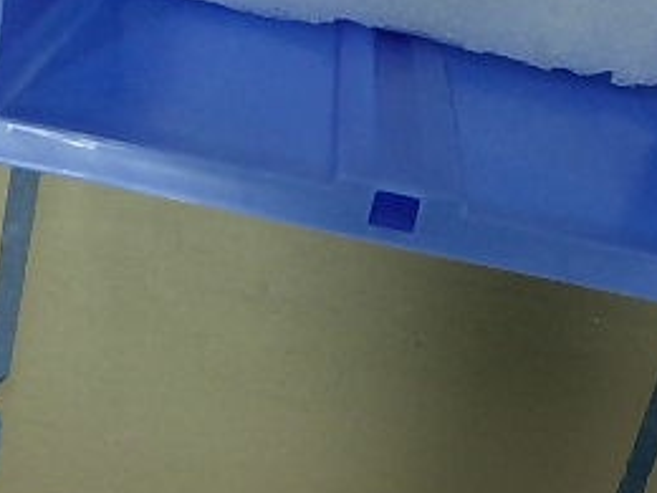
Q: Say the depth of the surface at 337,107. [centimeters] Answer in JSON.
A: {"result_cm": 28.7}
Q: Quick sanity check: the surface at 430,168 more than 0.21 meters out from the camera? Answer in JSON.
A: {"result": true}
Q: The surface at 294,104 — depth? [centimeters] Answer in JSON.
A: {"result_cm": 28.3}
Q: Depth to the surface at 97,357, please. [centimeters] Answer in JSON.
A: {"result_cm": 42.1}
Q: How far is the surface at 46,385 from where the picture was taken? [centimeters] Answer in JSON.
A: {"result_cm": 42.7}
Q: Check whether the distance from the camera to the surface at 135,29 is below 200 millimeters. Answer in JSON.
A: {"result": false}
